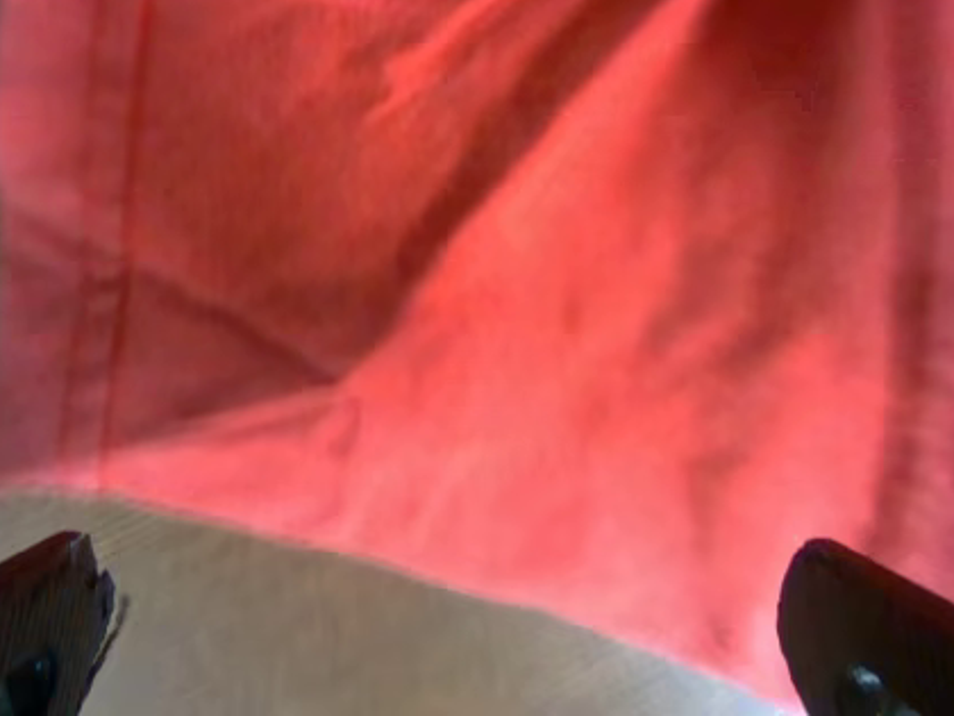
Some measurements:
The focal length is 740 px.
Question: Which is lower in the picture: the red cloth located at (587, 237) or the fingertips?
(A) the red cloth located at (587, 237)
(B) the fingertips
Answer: B

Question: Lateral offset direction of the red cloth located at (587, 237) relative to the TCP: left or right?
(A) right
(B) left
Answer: A

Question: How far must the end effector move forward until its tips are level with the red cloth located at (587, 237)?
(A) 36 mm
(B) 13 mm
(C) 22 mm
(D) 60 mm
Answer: D

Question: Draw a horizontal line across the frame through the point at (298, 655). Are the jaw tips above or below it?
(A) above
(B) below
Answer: A

